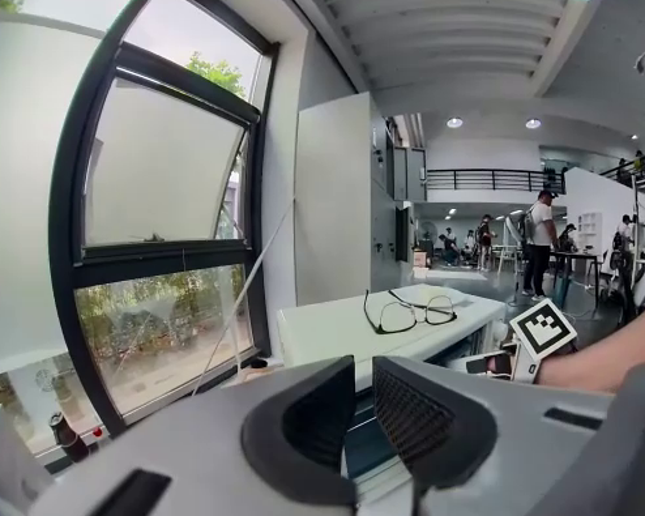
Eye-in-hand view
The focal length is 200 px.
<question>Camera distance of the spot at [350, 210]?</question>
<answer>87 cm</answer>
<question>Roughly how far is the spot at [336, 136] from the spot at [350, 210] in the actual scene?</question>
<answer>38 cm</answer>
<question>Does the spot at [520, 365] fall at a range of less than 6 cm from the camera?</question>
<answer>No</answer>
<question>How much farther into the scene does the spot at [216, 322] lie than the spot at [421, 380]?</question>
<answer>108 cm</answer>
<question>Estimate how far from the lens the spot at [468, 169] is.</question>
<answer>465 cm</answer>
